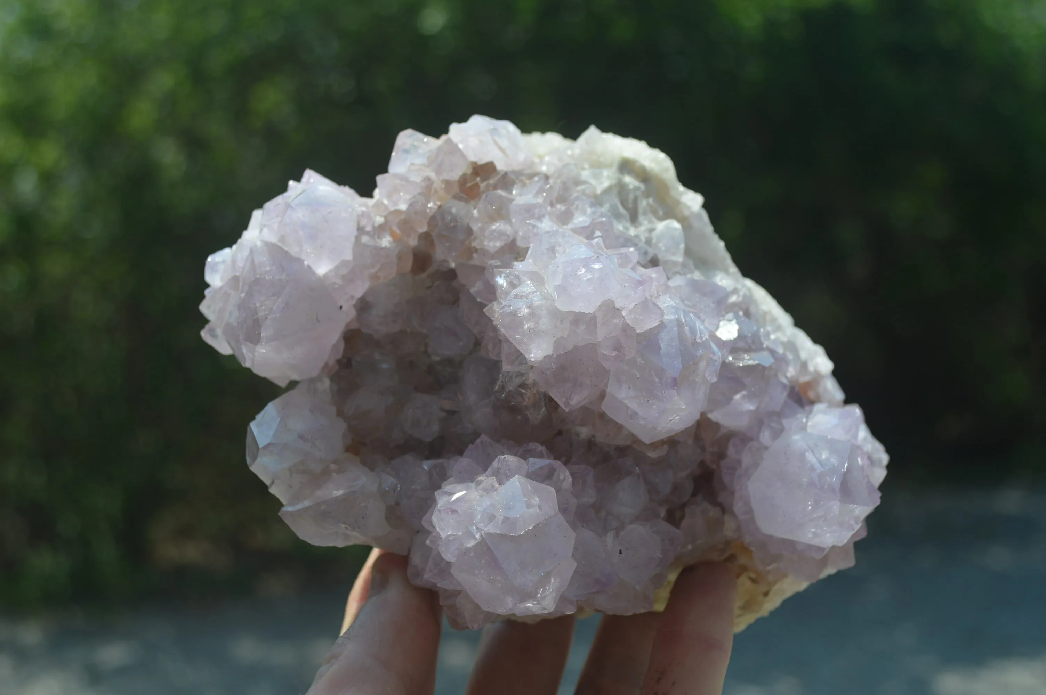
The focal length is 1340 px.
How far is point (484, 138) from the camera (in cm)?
27.5
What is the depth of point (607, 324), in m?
0.246
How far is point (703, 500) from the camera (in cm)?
27.6
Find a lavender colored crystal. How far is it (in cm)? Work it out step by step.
Location: (536, 383)
Edges: (211, 257), (876, 503)
Size in pixels = √((876 − 211)² + (503 − 257)²) = 709 px
Actual size ≈ 14.0 cm
Distance = focal length × actual size / size in pixels = 1340 × 14.0 / 709 = 26.5 cm
